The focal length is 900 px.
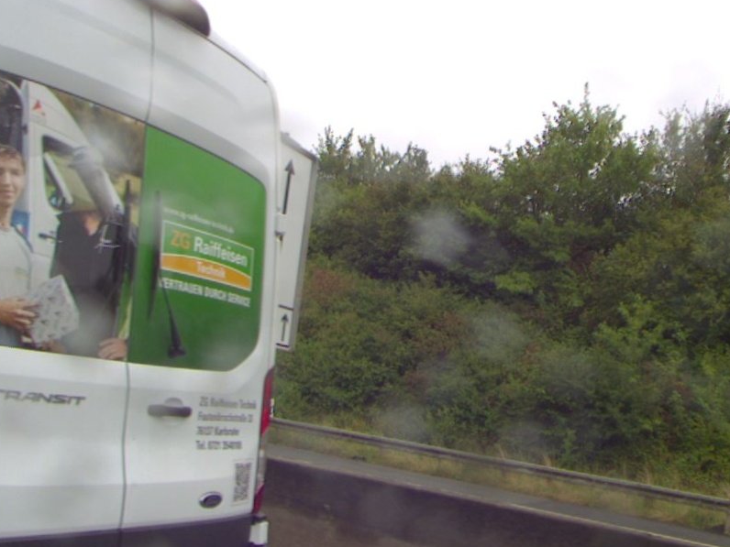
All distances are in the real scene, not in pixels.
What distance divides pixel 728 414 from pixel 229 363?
2684cm

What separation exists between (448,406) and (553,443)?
379 centimetres

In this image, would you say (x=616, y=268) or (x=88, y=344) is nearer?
(x=88, y=344)

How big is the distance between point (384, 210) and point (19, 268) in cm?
3660

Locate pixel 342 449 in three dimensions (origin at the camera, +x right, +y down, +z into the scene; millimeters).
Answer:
(-680, 5155, 27207)

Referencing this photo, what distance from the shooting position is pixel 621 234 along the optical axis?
34895 mm

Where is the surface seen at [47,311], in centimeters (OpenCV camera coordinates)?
(-97, 12, 278)

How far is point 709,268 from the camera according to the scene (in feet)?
100

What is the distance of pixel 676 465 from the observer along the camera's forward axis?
2628cm

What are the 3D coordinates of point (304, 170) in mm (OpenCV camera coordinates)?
(-263, -425, 4012)

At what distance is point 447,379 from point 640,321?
6429mm

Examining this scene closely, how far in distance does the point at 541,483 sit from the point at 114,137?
2255 centimetres

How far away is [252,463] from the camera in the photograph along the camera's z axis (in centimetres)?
356

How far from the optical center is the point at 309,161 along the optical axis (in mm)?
3955

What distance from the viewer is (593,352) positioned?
28.8 m

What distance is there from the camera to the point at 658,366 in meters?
28.3

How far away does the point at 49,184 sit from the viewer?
282 centimetres

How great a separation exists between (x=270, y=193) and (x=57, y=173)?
1080 mm

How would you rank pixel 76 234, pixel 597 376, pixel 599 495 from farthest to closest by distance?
pixel 597 376, pixel 599 495, pixel 76 234

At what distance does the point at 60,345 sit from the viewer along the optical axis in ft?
9.17

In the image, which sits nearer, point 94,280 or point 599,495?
point 94,280

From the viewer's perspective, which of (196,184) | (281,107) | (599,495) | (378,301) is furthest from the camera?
(378,301)
